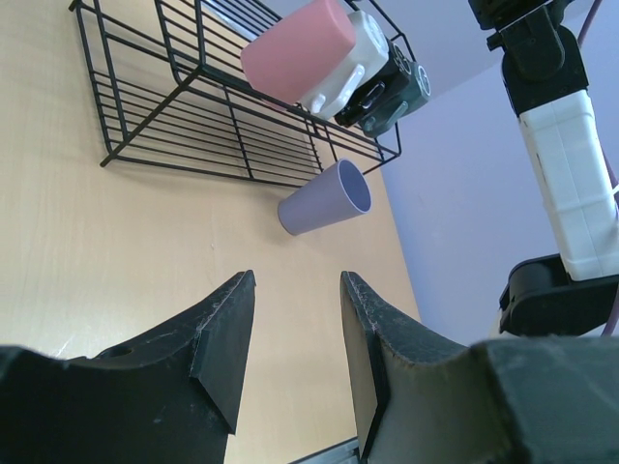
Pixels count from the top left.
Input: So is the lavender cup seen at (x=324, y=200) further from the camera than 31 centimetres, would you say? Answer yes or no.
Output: yes
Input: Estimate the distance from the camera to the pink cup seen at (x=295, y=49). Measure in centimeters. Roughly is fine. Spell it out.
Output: thirty-six centimetres
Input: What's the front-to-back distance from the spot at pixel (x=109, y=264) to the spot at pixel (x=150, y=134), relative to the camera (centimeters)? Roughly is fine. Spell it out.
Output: nine centimetres
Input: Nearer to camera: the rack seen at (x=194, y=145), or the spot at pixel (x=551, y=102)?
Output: the spot at pixel (x=551, y=102)
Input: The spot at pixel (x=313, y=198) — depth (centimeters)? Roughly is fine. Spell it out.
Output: fifty-four centimetres
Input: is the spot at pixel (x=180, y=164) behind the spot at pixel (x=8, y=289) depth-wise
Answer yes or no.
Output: yes
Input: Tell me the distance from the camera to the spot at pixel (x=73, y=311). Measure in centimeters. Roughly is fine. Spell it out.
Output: thirty-one centimetres
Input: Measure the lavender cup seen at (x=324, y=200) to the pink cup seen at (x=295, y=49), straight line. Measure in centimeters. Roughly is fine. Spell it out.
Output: twenty-two centimetres
